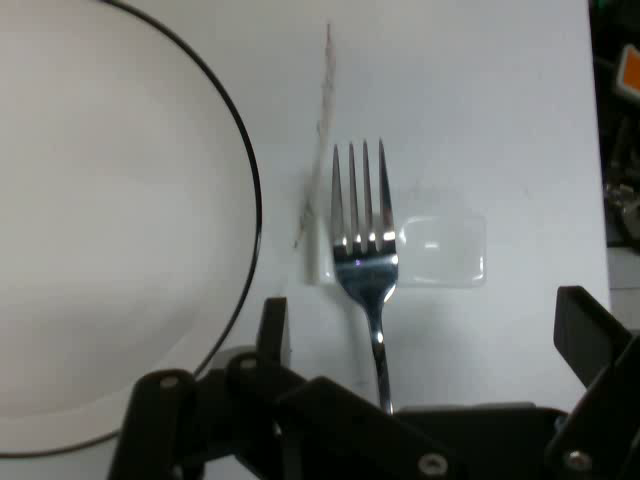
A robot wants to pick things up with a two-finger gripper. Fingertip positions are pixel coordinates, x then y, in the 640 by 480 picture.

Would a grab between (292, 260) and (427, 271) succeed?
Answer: Yes

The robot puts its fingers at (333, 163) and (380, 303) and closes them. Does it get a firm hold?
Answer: No

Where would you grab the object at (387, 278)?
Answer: [[306, 278], [415, 270]]

